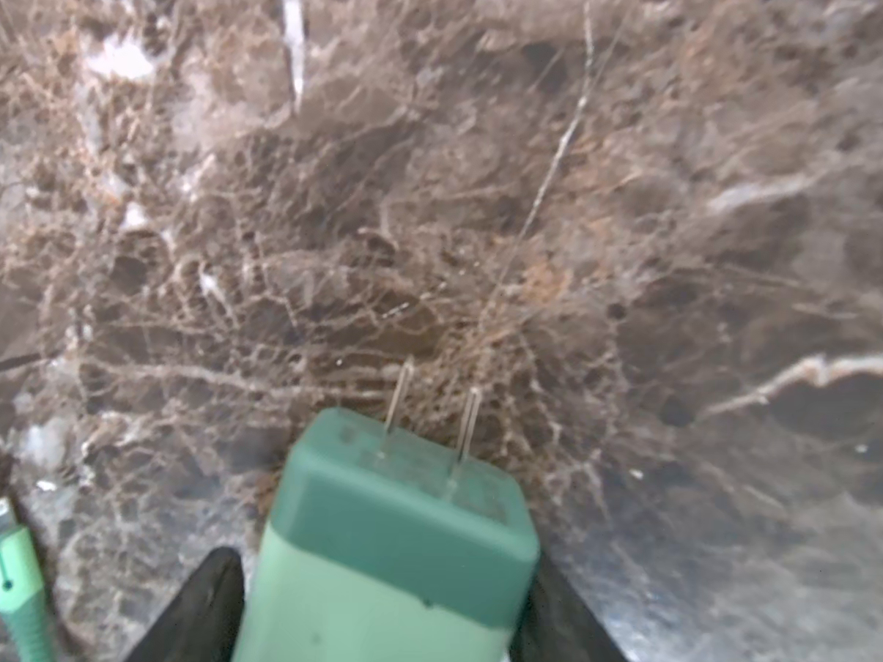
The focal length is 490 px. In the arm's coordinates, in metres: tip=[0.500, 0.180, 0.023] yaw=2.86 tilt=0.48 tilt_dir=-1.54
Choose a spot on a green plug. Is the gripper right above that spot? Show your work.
Green plug: pixel (387, 576)
Where the gripper would land: (369, 569)
Offset right in the picture: about 0.005 m
Offset up in the picture: about 0.011 m
Picture right, in the arm's axes = (cos(yaw), sin(yaw)) = (cos(2.86), sin(2.86)) = (-0.961, 0.278)
Picture up, in the arm's axes = (-sin(yaw), cos(yaw)) = (-0.278, -0.961)
Move = offset right * picture right + offset up * picture up = 0.005 * (-0.961, 0.278) + 0.011 * (-0.278, -0.961) = (-0.008, -0.009) m
Goal = tip + move = (0.500, 0.180) + (-0.008, -0.009) = (0.492, 0.171) m
Length of the move = sqrt((-0.008)^2 + (-0.009)^2) = 0.012 m
Lined up (within 0.02 m)? 0.012 < 0.02, so yes
